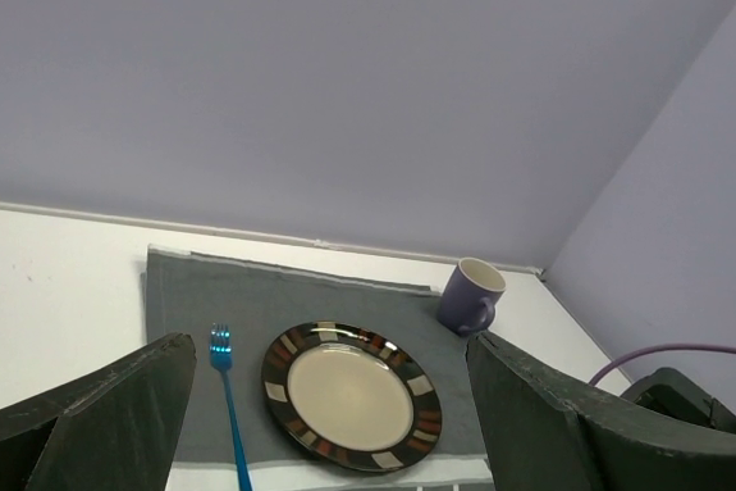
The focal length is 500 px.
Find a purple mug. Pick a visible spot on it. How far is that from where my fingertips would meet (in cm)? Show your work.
Where the fingertips would meet: at (330, 339), depth ≈ 14.9 cm
Purple mug: at (476, 283), depth ≈ 72.4 cm
Ahead = object depth − fingertip depth = 72.4 − 14.9 = 57.5 cm
Right of the fingertips ≈ 18.8 cm
Down from the fingertips ≈ -1.7 cm
Straight-line distance = √(ahead² + right² + down²) = √(57.5² + 18.8² + (-1.7)²) = 60.5 cm
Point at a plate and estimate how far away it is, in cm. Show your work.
Location: (344, 391)
Edge pixels: (267, 354), (437, 439)
Apparent span = √((437 − 267)² + (439 − 354)²) = 190 px
Actual span ≈ 21.9 cm
Depth = focal length × actual span ÷ apparent span = 500 × 21.9 ÷ 190 = 57.6 cm
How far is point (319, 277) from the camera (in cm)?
76.0
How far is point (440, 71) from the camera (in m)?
0.739
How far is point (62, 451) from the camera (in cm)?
8.3
